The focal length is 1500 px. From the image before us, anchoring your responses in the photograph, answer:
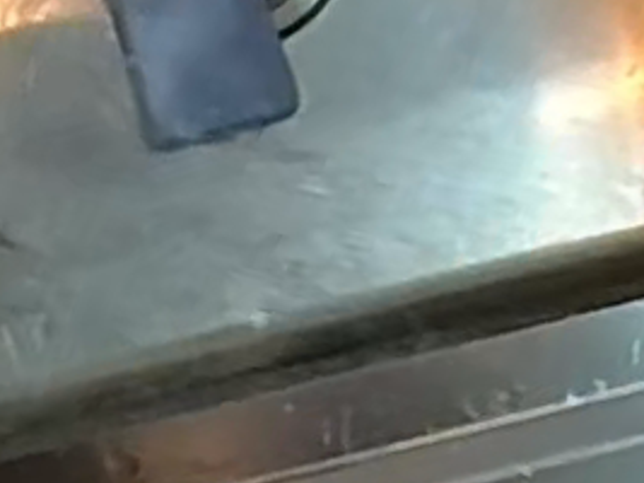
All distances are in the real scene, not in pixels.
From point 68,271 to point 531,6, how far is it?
0.254 metres

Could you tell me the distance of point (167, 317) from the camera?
2.307 feet

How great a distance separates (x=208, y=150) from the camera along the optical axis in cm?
71.3

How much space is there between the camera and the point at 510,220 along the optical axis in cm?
71.2

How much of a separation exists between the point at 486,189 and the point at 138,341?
17.9 cm

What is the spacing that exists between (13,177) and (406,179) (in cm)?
18.6

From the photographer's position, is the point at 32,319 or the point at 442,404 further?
the point at 32,319

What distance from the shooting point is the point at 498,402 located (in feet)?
1.598

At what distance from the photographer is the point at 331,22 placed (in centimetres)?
71.9

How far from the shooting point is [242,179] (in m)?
0.710

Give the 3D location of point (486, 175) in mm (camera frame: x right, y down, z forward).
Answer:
(78, -31, 716)

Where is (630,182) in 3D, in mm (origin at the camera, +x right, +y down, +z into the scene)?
(146, -28, 717)

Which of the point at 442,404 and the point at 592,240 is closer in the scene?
the point at 442,404

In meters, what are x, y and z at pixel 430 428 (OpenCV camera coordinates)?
(0.035, 0.061, 0.486)

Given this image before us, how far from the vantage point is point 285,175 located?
27.98 inches

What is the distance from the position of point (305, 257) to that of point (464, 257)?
0.246 feet

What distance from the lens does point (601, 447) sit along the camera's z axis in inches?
18.89

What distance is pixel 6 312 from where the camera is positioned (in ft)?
2.296

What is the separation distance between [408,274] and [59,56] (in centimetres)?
19.6

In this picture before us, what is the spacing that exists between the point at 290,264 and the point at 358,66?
0.327 feet

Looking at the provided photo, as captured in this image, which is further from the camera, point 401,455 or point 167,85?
point 167,85
